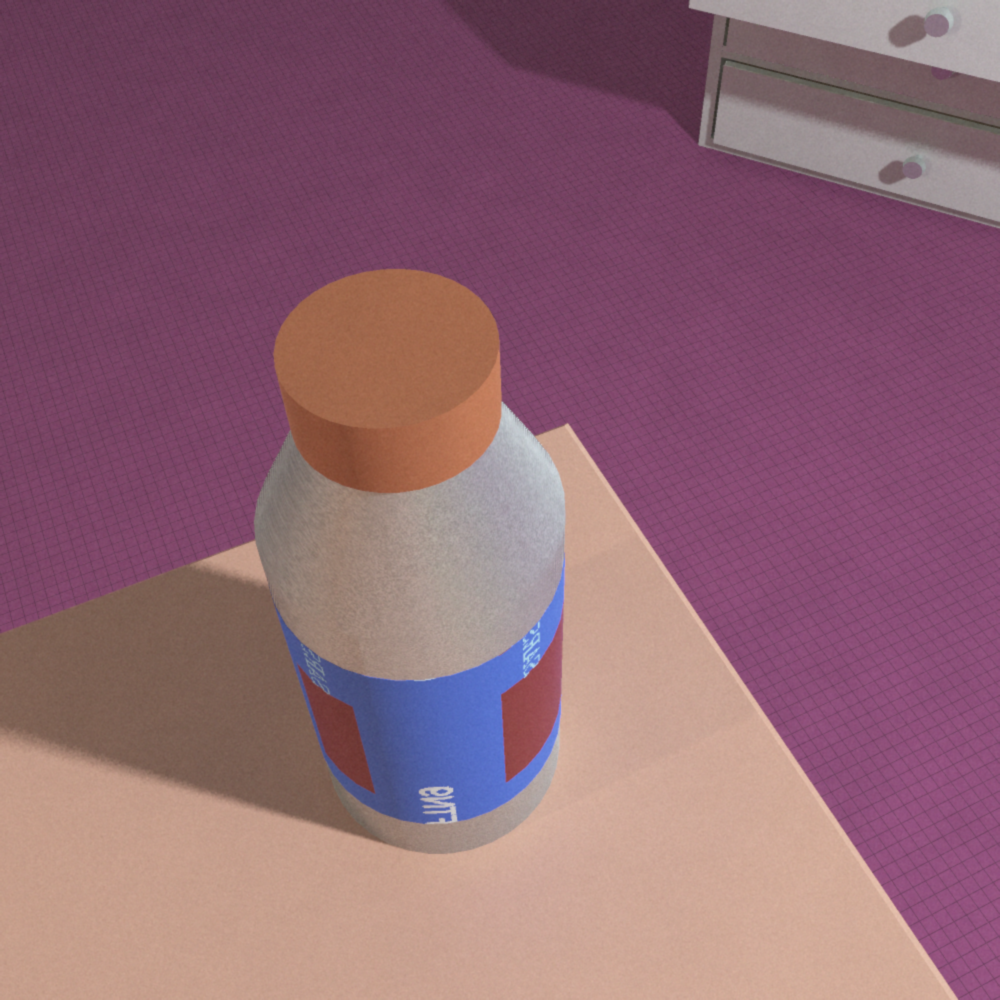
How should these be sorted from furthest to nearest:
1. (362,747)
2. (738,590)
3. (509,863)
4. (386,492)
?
(738,590) → (509,863) → (362,747) → (386,492)

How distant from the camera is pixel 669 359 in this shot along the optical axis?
1.37 meters

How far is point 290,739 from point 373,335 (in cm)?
12.0

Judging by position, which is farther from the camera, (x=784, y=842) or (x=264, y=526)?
(x=784, y=842)

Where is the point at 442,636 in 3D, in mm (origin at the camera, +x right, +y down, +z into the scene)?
(-8, 20, 170)

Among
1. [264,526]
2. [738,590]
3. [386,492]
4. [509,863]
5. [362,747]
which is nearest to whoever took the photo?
[386,492]

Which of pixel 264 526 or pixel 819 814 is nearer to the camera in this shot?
pixel 264 526

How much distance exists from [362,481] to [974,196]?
1.50 m

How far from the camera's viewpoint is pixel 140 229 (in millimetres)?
1545

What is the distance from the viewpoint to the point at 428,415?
5.87 inches

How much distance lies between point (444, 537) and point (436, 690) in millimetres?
30

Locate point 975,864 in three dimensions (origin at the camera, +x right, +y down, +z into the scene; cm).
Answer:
(40.1, 30.7, 99.7)

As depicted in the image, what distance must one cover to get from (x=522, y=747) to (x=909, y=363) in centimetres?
125.4

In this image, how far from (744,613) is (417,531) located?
1030 millimetres

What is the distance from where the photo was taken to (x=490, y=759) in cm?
20.6

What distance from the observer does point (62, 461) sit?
1302mm

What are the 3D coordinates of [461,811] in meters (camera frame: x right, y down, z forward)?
(-0.007, 0.057, 0.218)

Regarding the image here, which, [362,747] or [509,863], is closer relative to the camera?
[362,747]

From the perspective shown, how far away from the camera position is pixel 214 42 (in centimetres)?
181.9

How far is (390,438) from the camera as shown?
0.491 feet

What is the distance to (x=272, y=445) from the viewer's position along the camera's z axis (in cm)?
130.8

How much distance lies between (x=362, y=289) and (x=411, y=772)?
0.283ft

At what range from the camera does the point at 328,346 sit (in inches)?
6.19
